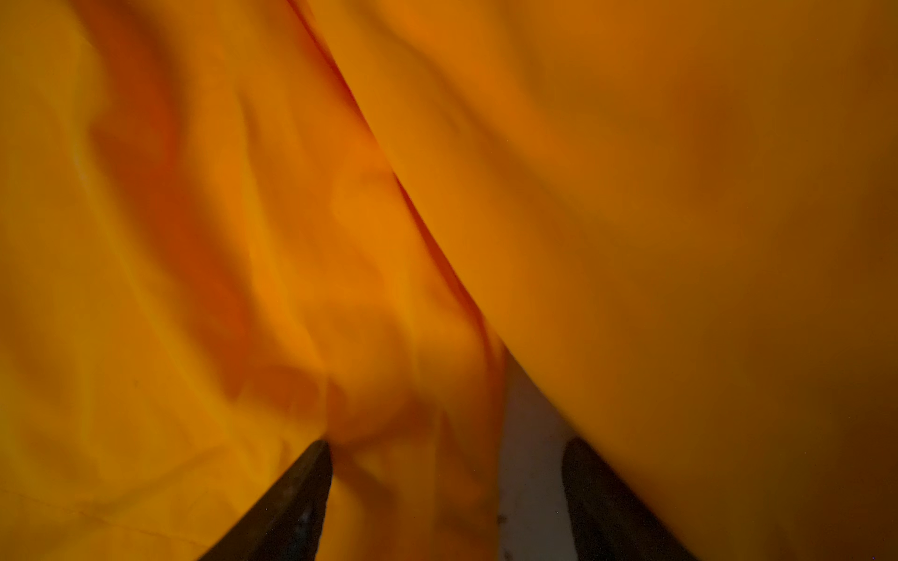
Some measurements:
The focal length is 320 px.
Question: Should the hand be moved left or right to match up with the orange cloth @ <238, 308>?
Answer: Should be left.

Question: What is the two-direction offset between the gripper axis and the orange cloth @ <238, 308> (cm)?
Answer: Move the gripper 6.6 cm to the left and 3.2 cm up.

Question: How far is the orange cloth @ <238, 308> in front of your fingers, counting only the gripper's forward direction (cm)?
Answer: Approx. 2.6 cm.

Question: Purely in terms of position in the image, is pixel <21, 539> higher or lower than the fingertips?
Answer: Pixel <21, 539> is lower in the image.

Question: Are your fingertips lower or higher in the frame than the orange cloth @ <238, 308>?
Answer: In the frame, the fingertips appear lower than the orange cloth @ <238, 308>.

